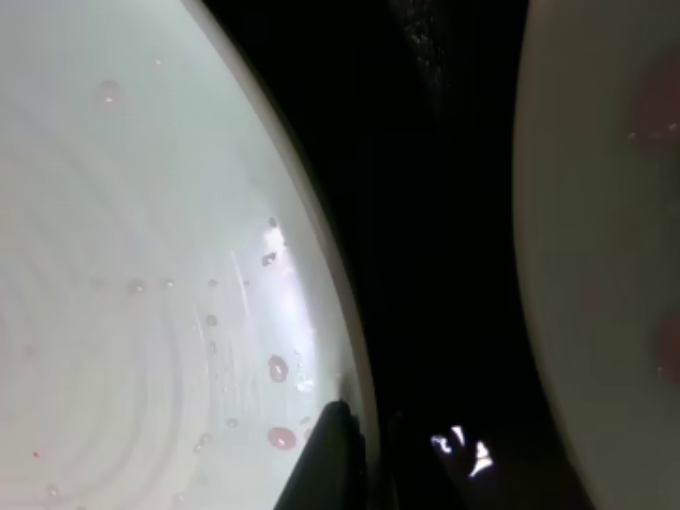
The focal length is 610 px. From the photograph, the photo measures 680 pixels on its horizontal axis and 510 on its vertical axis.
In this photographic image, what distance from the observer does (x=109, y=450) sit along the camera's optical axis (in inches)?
4.73

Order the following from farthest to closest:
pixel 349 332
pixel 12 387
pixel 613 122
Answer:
pixel 12 387, pixel 349 332, pixel 613 122

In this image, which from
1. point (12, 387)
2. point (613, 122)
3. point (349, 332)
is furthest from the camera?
point (12, 387)

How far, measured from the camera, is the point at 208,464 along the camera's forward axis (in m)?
0.11

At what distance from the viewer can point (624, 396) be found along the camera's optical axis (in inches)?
3.37

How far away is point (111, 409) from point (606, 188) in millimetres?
94

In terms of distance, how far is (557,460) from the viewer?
3.72 inches

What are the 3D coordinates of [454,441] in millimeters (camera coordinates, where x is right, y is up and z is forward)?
(18, -30, 99)

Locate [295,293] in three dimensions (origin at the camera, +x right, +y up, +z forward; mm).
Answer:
(-7, -6, 95)

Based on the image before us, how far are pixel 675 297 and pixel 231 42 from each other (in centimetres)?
7.0

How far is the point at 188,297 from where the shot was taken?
10.2 centimetres

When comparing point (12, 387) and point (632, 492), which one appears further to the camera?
point (12, 387)

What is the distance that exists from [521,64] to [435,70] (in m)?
0.01

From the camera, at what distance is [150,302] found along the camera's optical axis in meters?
0.10

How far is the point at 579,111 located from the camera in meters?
0.07

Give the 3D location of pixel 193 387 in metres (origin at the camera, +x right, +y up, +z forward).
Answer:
(-0.026, -0.023, 0.108)

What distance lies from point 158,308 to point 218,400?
19mm

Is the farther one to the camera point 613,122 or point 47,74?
point 47,74

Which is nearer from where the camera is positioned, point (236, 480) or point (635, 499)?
point (635, 499)

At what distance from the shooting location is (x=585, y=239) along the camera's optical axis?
8.0 cm

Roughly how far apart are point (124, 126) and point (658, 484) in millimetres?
96

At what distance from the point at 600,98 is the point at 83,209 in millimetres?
81

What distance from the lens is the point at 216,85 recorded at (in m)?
0.09
